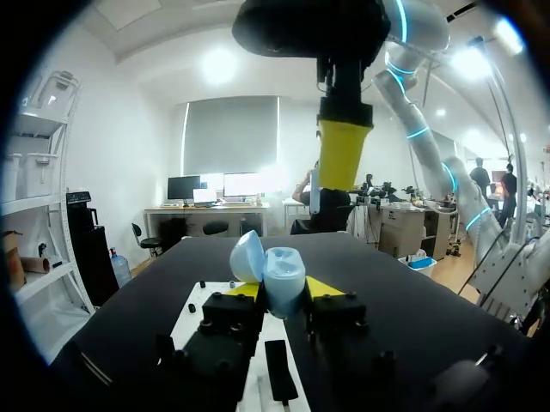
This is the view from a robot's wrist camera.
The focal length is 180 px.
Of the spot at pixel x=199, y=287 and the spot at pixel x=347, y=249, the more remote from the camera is the spot at pixel x=347, y=249.
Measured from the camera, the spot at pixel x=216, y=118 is 2.5 m away.
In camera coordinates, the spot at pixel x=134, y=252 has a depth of 1.6 m.
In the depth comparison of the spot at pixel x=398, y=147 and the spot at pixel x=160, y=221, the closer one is the spot at pixel x=160, y=221.
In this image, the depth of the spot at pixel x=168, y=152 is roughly 2.4 m.
